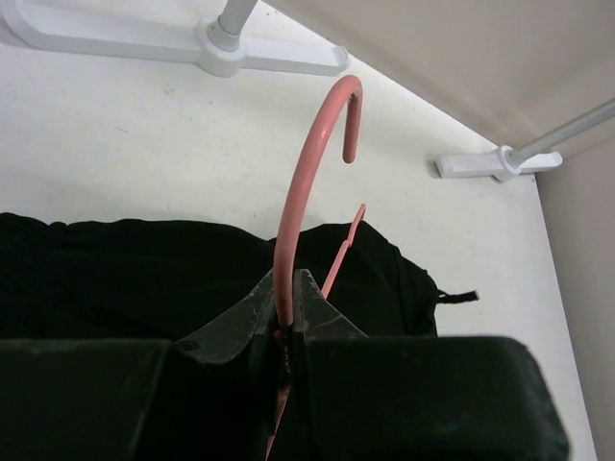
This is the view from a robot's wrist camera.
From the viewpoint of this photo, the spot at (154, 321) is 276 millimeters away.
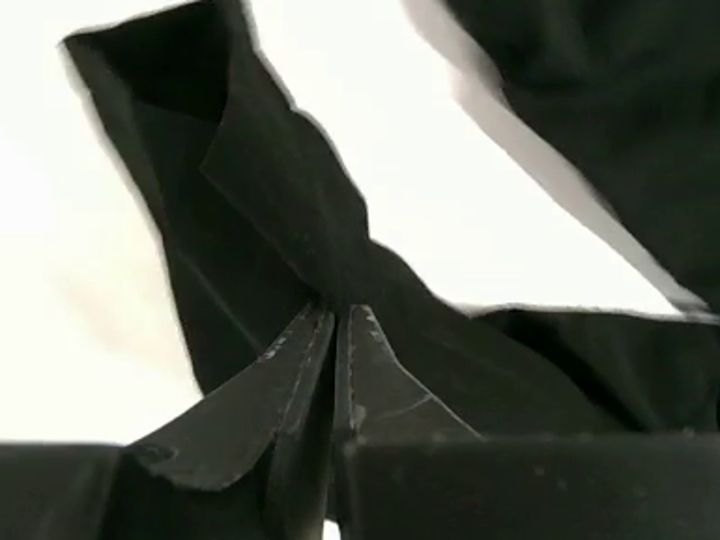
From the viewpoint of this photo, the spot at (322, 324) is 130 millimeters away.
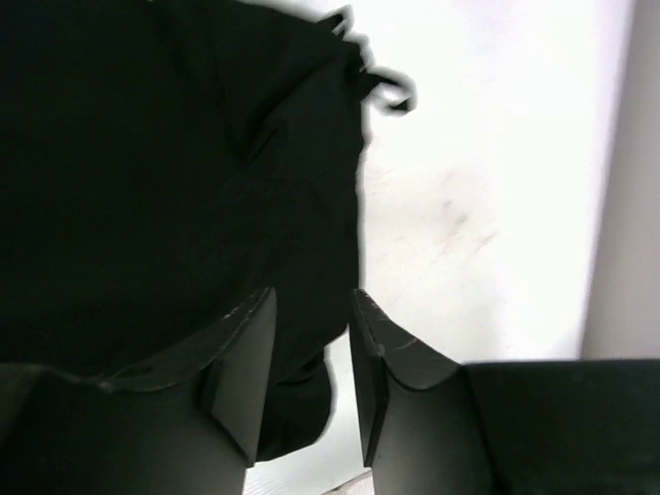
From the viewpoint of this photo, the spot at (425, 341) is 441 millimeters away.
